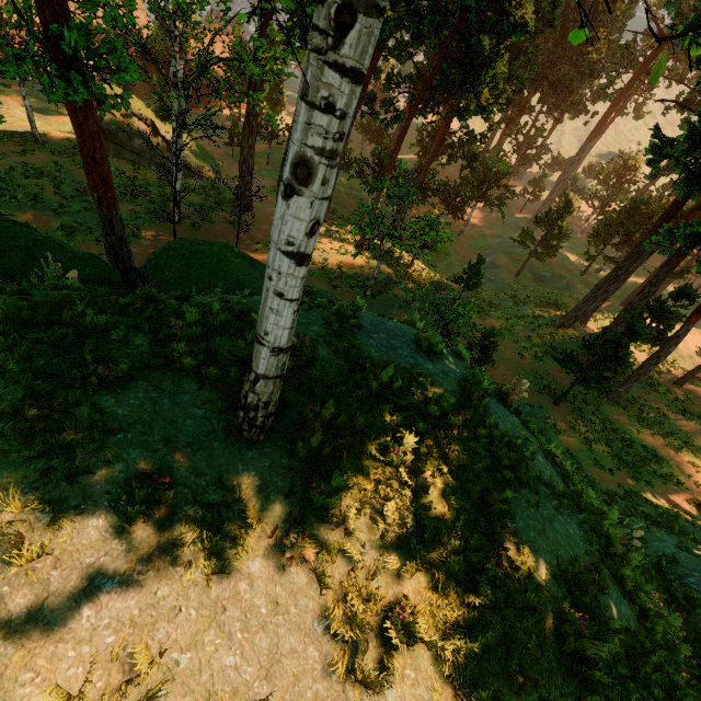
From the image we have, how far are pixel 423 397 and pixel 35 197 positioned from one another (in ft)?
84.4

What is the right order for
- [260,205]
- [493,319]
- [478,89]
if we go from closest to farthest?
[478,89] → [493,319] → [260,205]

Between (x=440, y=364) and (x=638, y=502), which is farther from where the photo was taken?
(x=638, y=502)

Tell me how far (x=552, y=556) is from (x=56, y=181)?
32.3 m

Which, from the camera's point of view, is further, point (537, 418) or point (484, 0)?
point (484, 0)

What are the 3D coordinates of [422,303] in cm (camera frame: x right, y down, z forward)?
(347, -225, 1697)

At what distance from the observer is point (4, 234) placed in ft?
26.3

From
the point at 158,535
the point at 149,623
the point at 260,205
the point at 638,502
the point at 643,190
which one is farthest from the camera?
the point at 643,190

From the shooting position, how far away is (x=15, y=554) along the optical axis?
3037 millimetres

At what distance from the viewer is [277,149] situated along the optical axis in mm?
44312

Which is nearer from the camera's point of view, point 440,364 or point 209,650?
point 209,650

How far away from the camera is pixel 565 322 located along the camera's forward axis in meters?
25.7

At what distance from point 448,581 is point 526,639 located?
1280mm

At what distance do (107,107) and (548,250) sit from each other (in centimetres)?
3644

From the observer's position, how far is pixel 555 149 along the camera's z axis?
7456 centimetres

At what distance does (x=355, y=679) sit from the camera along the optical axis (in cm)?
338

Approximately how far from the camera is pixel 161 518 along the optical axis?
372 cm

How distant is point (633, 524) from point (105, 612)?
674 inches

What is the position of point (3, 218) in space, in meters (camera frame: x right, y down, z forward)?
(-8.30, -3.16, 8.39)

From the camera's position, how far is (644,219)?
3806cm

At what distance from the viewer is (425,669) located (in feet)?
12.2

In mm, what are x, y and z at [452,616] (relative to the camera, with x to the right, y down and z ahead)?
(1196, 3102, 4094)

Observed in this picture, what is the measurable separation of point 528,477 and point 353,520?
360 cm
